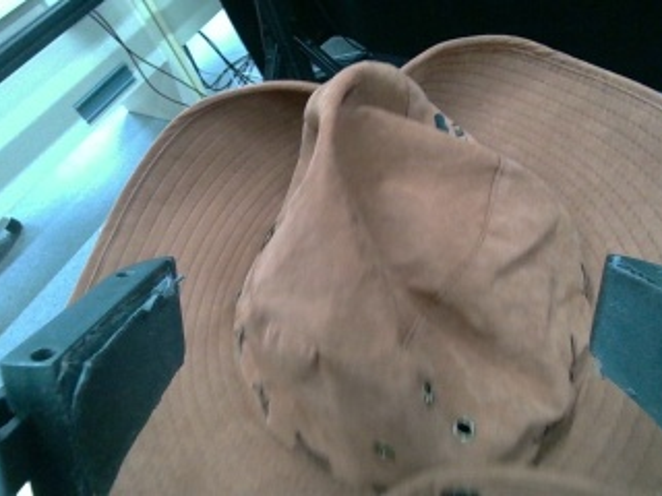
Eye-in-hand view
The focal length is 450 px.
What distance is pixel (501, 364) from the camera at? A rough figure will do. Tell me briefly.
Maybe 17 cm.

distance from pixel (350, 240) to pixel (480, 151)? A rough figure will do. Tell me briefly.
About 8 cm apart.

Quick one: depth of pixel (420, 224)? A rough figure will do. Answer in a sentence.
I'd say 18 cm.

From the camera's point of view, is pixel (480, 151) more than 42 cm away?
no

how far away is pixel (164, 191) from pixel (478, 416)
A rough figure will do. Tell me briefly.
approx 23 cm

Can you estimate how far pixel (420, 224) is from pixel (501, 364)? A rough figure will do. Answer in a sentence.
My estimate is 6 cm.

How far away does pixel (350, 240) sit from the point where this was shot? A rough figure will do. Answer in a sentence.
Its depth is about 14 cm.

